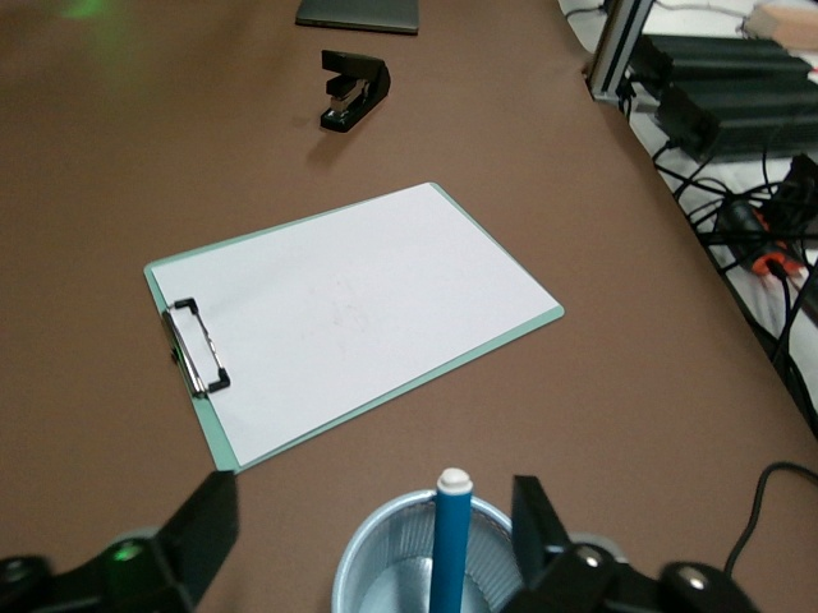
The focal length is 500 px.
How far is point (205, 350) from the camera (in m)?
0.376
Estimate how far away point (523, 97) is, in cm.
72.4
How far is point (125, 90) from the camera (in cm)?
63.8
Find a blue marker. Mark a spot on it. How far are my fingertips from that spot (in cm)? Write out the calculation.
Where the fingertips would meet: at (379, 488), depth ≈ 16.4 cm
Blue marker: at (446, 551), depth ≈ 19.2 cm
Ahead = object depth − fingertip depth = 19.2 − 16.4 = 2.8 cm
Right of the fingertips ≈ 2.4 cm
Down from the fingertips ≈ 3.5 cm
Total distance = √(ahead² + right² + down²) = √(2.8² + 2.4² + 3.5²) = 5.1 cm
